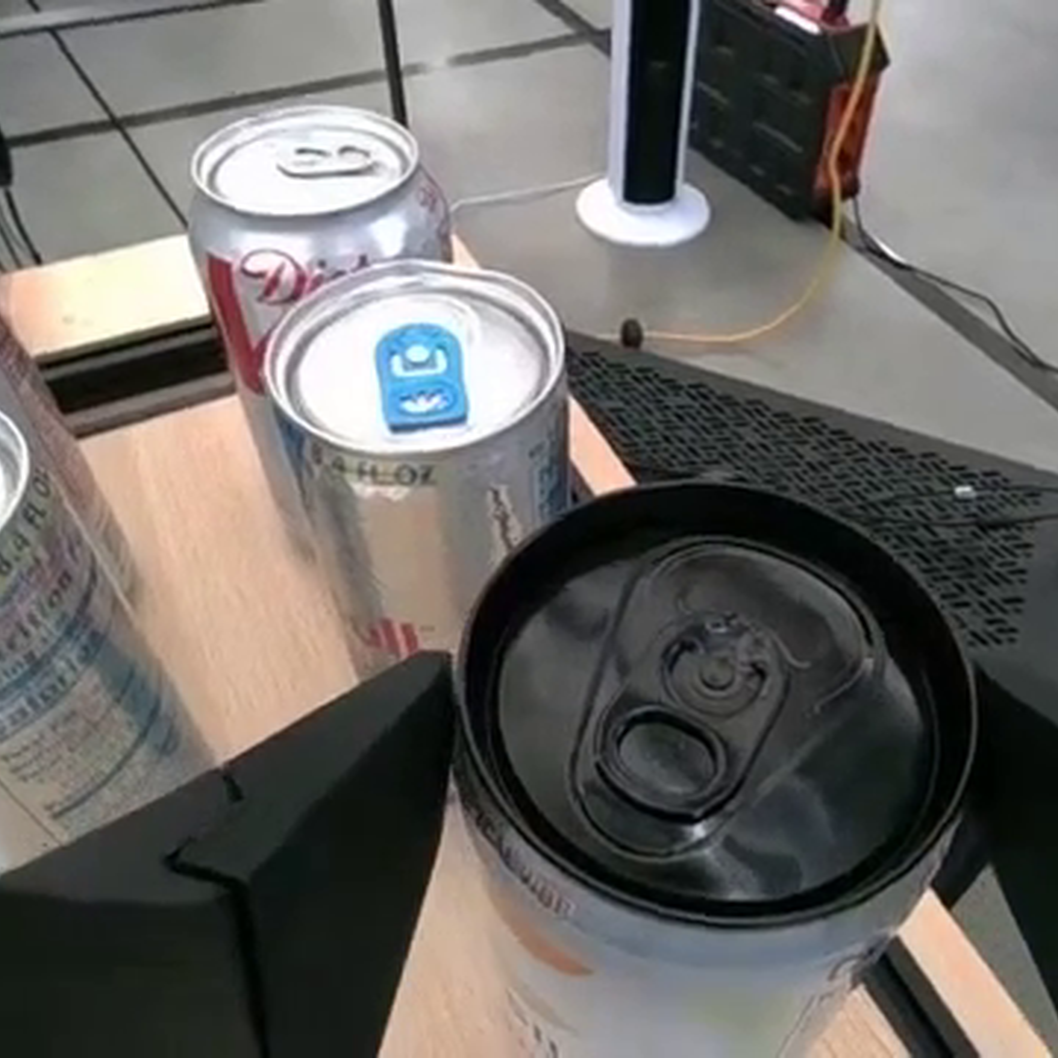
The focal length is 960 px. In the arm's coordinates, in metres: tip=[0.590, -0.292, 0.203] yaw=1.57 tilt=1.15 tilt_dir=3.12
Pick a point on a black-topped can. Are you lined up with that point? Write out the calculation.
Black-topped can: at (718, 700)
Going straight down, the gripper lands at: (718, 695)
Gap right in the picture ≈ -0.002 m
Gap up in the picture ≈ -0.008 m
Picture right, in the arm's axes = (cos(yaw), sin(yaw)) = (cos(1.57), sin(1.57)) = (0.001, 1.000)
Picture up, in the arm's axes = (-sin(yaw), cos(yaw)) = (-1.000, 0.001)
Move = gap right × picture right + gap up × picture up = -0.002 × (0.001, 1.000) + (-0.008) × (-1.000, 0.001) = (0.008, -0.002) m
Target = tip + move = (0.590, -0.292) + (0.008, -0.002) = (0.598, -0.294) m
Length of the move = √(0.008² + (-0.002)²) = 0.008 m
Lined up (within 0.02 m)? 0.008 < 0.02, so yes
